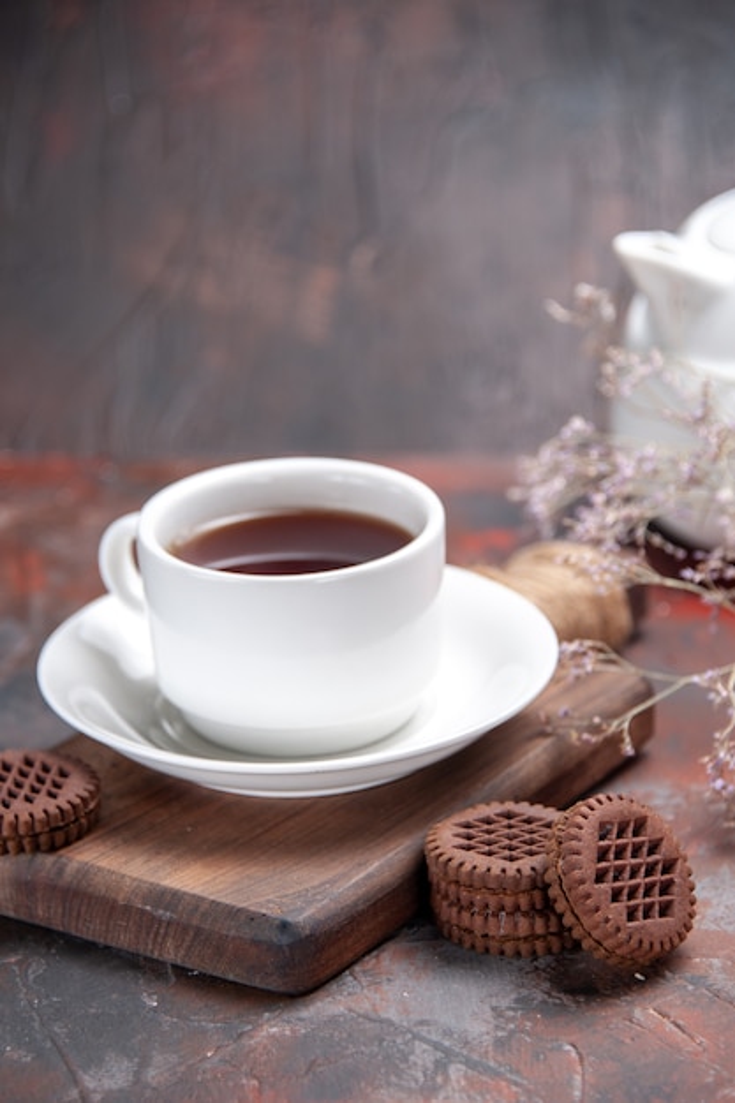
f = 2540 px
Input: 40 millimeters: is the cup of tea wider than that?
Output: Yes
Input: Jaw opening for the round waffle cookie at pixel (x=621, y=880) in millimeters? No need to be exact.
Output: About 45 millimeters
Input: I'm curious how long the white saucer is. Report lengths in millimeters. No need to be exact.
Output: About 143 millimeters
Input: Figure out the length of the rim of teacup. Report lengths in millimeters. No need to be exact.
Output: About 88 millimeters
